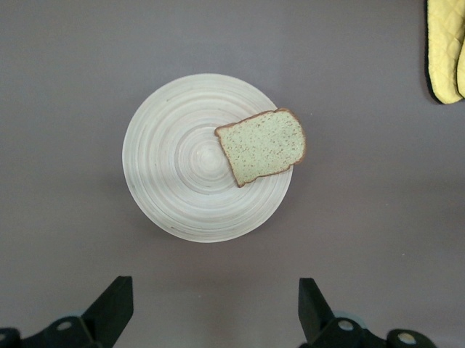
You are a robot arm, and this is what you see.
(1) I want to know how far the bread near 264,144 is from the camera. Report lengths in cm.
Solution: 48.9 centimeters
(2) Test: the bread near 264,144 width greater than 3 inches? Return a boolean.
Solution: true
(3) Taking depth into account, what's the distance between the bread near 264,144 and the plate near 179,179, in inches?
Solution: 6.6 inches
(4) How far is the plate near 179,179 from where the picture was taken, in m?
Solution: 0.522 meters
